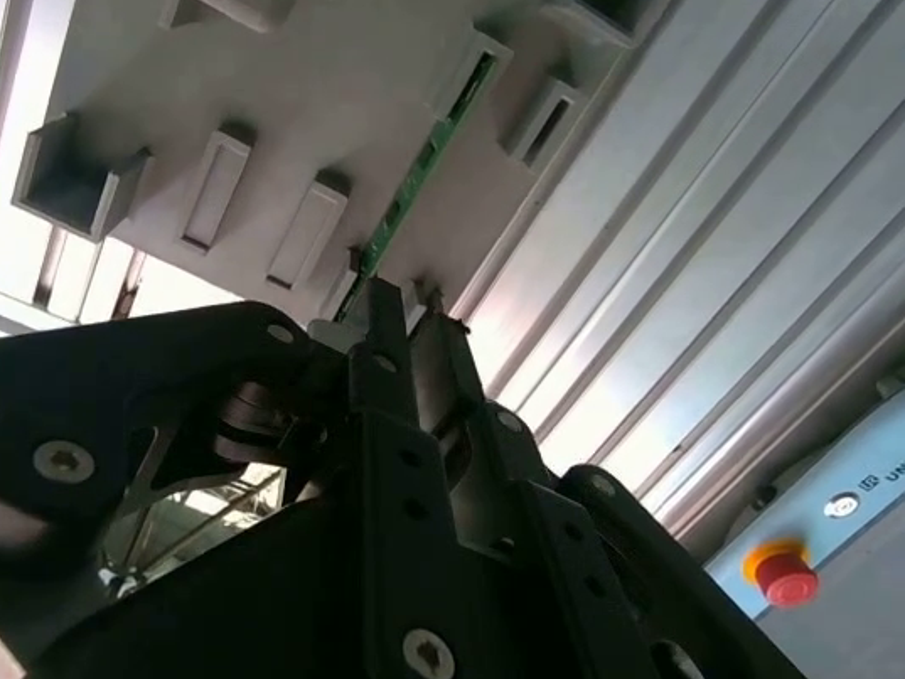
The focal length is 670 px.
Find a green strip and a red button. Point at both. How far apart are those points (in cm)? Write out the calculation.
Green strip: at (445, 128), depth ≈ 27.6 cm
Red button: at (787, 582), depth ≈ 35.8 cm
Difference across the image ≈ 29.1 cm
Depth difference = 35.8 - 27.6 = 8.2 cm
Straight-line distance = sqrt(difference across the image^2 + depth difference^2) = sqrt(29.1^2 + 8.2^2) = 30.2 cm
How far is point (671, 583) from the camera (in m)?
0.10
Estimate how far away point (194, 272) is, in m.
0.33
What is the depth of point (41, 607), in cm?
6.9
